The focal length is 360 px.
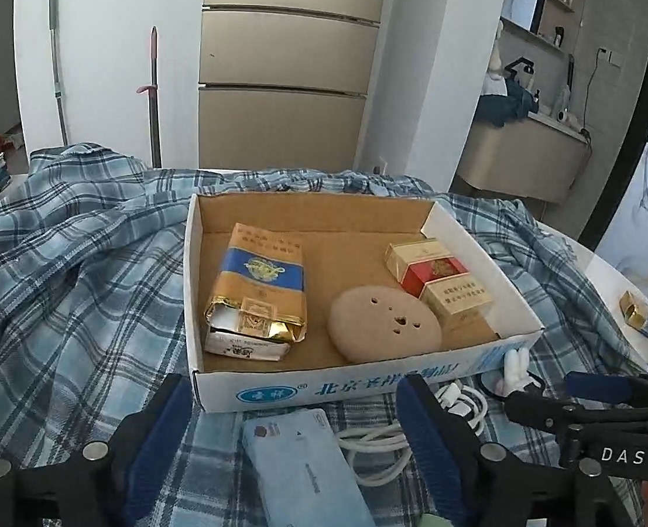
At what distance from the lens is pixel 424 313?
0.835 feet

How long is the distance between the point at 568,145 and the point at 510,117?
456 mm

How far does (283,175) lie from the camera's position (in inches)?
15.39

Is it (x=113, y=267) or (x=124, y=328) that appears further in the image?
(x=113, y=267)

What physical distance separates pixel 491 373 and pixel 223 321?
0.645 feet

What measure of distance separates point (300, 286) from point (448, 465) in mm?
165

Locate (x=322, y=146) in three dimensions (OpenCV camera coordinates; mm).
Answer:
(0, -387, 1150)

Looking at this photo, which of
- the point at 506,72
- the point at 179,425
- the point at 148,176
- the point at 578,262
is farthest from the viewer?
the point at 506,72

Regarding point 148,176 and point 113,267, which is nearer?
point 113,267

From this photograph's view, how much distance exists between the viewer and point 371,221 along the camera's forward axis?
354 millimetres

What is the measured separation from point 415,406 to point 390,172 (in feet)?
4.907

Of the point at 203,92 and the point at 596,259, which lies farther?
the point at 203,92

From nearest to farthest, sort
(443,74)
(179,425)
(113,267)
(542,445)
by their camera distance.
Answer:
(179,425)
(542,445)
(113,267)
(443,74)

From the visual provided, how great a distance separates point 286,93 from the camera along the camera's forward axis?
3.299 feet

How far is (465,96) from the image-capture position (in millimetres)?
1206

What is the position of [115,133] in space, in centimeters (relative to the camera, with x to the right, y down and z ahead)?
(-93.2, -61.2, 136.5)

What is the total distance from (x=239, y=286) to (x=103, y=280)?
4.92 inches

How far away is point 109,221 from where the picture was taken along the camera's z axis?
0.280 metres

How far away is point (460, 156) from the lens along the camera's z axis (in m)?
1.385

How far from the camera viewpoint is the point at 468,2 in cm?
95.9

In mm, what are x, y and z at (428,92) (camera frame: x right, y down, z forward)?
(390, -626, 1178)

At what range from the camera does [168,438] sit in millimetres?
75

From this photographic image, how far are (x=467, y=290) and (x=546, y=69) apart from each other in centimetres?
209.7
